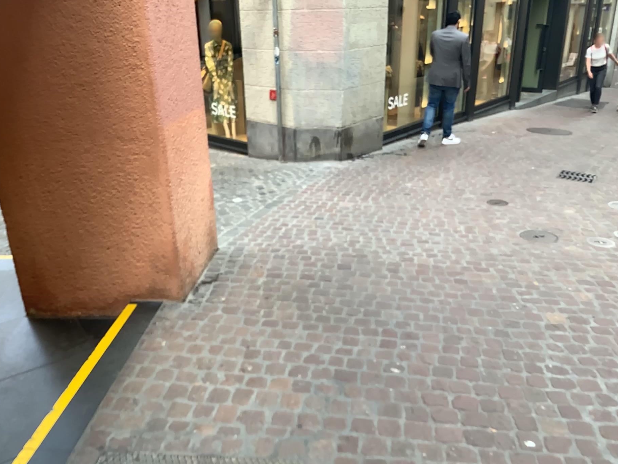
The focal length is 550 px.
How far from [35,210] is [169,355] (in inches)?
46.7

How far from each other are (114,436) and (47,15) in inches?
77.4

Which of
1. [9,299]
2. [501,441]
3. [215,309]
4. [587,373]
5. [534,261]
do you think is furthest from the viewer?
[534,261]

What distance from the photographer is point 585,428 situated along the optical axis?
2.19m

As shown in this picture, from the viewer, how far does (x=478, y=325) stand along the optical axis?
297 cm

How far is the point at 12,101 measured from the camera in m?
2.79

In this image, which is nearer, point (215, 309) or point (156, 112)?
point (156, 112)

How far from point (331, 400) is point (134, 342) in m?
1.06

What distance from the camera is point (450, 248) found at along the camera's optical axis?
405cm

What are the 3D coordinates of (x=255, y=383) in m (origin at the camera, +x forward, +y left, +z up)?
(2.44, 0.24, -0.67)

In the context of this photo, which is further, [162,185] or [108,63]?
[162,185]

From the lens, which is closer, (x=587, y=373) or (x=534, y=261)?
(x=587, y=373)

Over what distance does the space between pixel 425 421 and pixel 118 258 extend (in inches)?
74.9

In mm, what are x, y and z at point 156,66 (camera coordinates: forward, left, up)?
(2737, 764, 832)

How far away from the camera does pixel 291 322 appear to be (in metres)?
2.96

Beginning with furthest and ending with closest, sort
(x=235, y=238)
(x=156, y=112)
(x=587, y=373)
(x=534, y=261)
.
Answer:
(x=235, y=238) > (x=534, y=261) > (x=156, y=112) > (x=587, y=373)

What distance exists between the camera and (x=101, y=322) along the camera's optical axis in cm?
314

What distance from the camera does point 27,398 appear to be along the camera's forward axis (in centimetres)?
251

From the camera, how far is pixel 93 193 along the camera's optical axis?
297 cm

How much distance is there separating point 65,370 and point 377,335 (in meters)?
1.57

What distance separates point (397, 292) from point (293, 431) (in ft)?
4.60

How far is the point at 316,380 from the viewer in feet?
8.08

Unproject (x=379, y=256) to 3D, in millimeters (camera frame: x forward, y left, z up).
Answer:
(3898, -504, -174)
